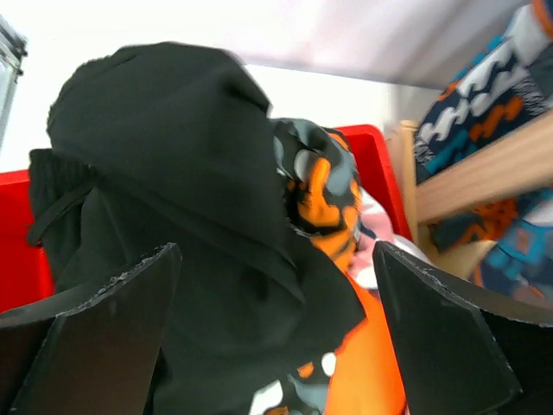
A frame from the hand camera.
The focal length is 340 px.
Operator: tool tip to the red bin at x=17, y=225, distance please
No need to be exact.
Robot: Distance is 34 centimetres.
